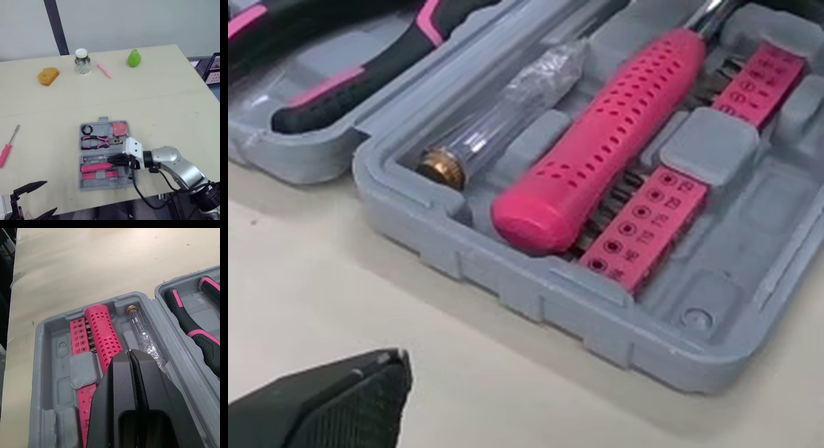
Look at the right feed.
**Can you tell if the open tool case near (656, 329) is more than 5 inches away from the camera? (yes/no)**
Yes.

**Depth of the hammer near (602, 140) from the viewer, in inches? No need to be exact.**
Looks like 10 inches.

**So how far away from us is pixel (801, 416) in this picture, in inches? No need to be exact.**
About 8 inches.

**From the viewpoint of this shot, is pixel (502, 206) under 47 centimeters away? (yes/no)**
Yes.

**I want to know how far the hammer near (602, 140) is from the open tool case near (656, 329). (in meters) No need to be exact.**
About 0.07 meters, straight-line.

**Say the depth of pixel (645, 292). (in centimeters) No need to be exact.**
Looks like 22 centimeters.

